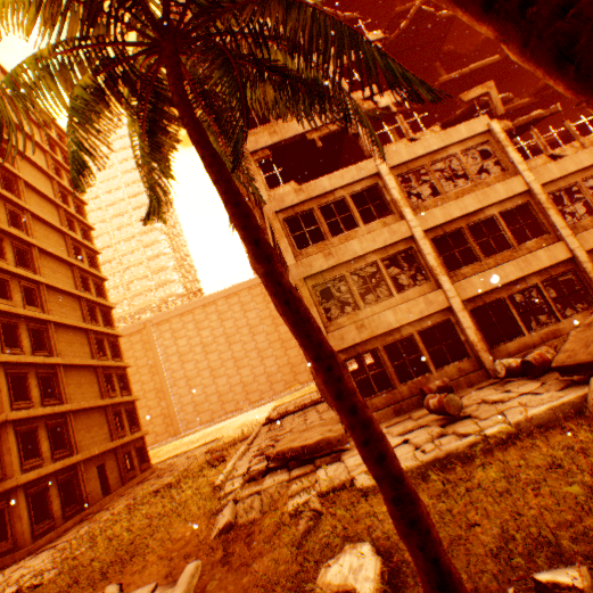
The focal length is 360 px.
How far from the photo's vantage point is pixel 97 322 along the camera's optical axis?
31.1 metres

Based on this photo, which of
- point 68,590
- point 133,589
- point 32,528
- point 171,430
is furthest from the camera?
point 171,430

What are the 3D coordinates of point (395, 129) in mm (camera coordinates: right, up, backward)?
(6695, 11485, -24629)

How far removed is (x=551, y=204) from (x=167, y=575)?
1749 centimetres

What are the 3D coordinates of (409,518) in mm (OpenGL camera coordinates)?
(808, -1602, -2826)

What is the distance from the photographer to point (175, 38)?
385cm

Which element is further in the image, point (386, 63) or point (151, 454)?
point (151, 454)

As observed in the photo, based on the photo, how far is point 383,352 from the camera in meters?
13.6

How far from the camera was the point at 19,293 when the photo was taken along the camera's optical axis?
879 inches

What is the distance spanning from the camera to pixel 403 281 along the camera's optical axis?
71.9 feet

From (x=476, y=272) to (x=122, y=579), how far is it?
14.9 meters

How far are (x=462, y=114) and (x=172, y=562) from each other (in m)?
22.5

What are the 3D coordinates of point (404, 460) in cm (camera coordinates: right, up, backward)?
(232, -352, -835)

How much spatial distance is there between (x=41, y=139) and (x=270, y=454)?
37001 mm

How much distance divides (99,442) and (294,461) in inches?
784

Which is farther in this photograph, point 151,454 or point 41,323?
point 151,454

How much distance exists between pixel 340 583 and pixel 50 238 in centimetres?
3182

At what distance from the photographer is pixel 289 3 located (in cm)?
351

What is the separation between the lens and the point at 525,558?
479cm

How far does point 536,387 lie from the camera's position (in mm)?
10032

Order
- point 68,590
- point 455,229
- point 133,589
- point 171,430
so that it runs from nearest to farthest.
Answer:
1. point 133,589
2. point 68,590
3. point 455,229
4. point 171,430

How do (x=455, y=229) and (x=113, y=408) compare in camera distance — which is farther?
(x=113, y=408)

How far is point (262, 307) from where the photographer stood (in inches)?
2341
